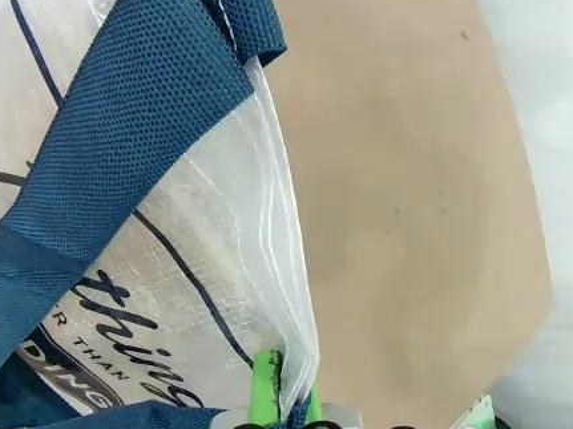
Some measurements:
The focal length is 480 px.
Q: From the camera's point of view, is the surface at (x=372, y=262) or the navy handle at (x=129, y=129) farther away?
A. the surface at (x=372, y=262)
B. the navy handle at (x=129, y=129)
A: A
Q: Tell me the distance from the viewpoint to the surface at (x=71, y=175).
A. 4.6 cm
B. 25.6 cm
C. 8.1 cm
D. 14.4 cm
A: D
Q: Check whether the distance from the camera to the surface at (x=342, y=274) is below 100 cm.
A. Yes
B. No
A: A
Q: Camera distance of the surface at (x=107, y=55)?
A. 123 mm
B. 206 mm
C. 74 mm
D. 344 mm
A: A
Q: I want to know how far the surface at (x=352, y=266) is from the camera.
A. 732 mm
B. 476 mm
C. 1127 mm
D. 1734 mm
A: B
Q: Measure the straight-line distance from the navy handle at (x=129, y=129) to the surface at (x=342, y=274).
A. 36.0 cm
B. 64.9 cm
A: A
